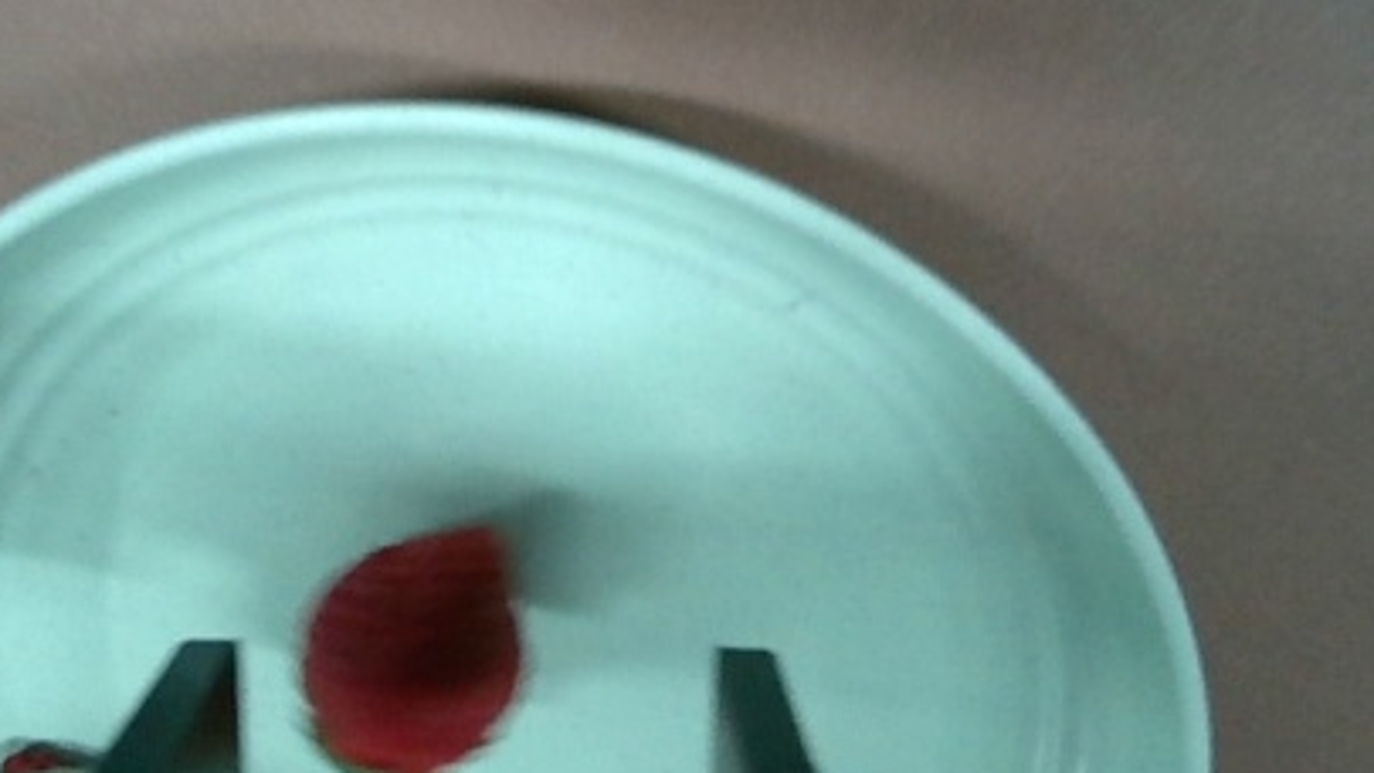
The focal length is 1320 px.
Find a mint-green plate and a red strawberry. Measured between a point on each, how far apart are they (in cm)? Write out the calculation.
Mint-green plate: at (249, 350), depth ≈ 18.5 cm
Red strawberry: at (415, 652), depth ≈ 17.2 cm
Gap in the image plane ≈ 4.6 cm
Depth gap = 18.5 - 17.2 = 1.3 cm
Straight-line distance = sqrt(gap in the image plane^2 + depth gap^2) = sqrt(4.6^2 + 1.3^2) = 4.8 cm
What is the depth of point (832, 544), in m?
0.186
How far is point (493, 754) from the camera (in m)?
0.207
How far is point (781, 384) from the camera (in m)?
0.178
